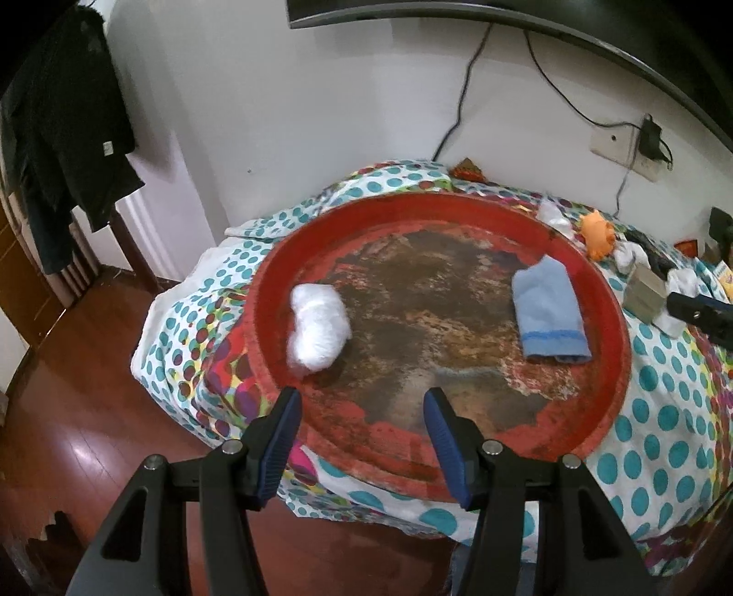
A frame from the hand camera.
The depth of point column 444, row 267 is 27.5 cm.
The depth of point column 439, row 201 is 32.3 cm.
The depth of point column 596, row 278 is 20.1 cm.
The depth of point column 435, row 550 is 52.1 cm.
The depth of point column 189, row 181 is 68.7 cm.
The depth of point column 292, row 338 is 18.7 cm.
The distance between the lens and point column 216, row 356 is 21.9 cm.
